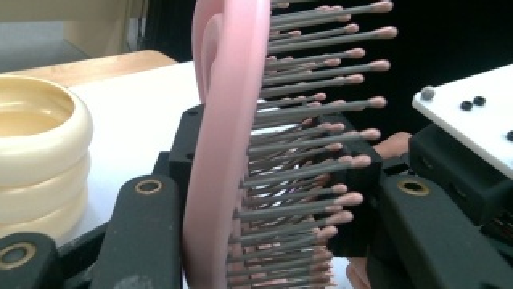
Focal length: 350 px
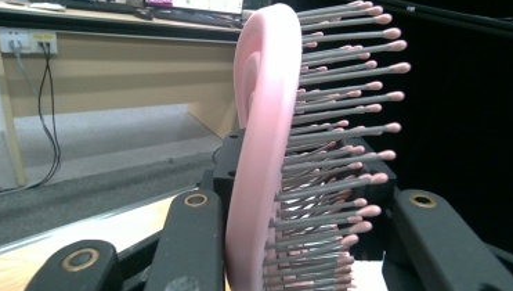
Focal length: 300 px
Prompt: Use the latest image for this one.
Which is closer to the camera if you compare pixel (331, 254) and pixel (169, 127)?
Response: Pixel (331, 254)

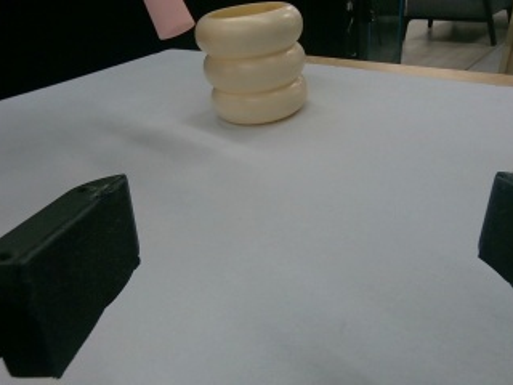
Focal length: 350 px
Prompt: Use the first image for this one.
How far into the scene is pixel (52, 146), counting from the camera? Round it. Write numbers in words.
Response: Twenty-one centimetres

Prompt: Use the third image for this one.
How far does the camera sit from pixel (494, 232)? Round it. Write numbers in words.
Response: Eight centimetres

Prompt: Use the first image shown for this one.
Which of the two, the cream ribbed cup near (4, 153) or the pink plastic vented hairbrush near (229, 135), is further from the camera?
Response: The cream ribbed cup

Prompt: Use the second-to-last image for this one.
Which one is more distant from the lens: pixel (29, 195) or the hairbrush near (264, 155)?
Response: Pixel (29, 195)

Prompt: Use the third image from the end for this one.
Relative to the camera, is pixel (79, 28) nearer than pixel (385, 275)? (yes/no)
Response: No

